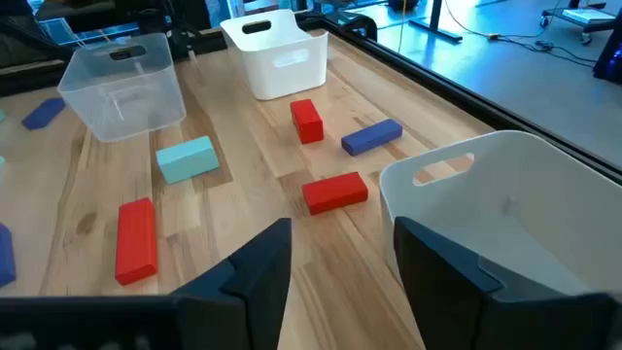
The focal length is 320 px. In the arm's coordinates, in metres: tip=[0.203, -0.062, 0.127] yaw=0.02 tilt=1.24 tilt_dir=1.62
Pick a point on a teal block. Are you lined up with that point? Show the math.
Teal block: pixel (187, 159)
Where the gripper would land if it went straight down: below the picture
Offset right in the picture ≈ -0.165 m
Offset up in the picture ≈ 0.210 m
Picture right, in the arm's axes = (cos(yaw), sin(yaw)) = (cos(0.02), sin(0.02)) = (1.000, 0.020)
Picture up, in the arm's axes = (-sin(yaw), cos(yaw)) = (-0.020, 1.000)
Move = offset right × picture right + offset up × picture up = -0.165 × (1.000, 0.020) + 0.210 × (-0.020, 1.000) = (-0.169, 0.207) m
Goal = tip + move = (0.203, -0.062) + (-0.169, 0.207) = (0.034, 0.145) m
Length of the move = √((-0.169)² + 0.207²) = 0.267 m
Lined up (within 0.02 m)? 0.267 ≥ 0.02, so no
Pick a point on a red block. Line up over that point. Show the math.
Red block: pixel (340, 191)
Where the gripper would land if it went straight down: below the picture
Offset right in the picture ≈ 0.002 m
Offset up in the picture ≈ 0.158 m
Picture right, in the arm's axes = (cos(yaw), sin(yaw)) = (cos(0.02), sin(0.02)) = (1.000, 0.020)
Picture up, in the arm's axes = (-sin(yaw), cos(yaw)) = (-0.020, 1.000)
Move = offset right × picture right + offset up × picture up = 0.002 × (1.000, 0.020) + 0.158 × (-0.020, 1.000) = (-0.001, 0.158) m
Goal = tip + move = (0.203, -0.062) + (-0.001, 0.158) = (0.202, 0.096) m
Length of the move = √((-0.001)² + 0.158²) = 0.158 m
Lined up already (within 0.02 m)? 0.158 ≥ 0.02, so no
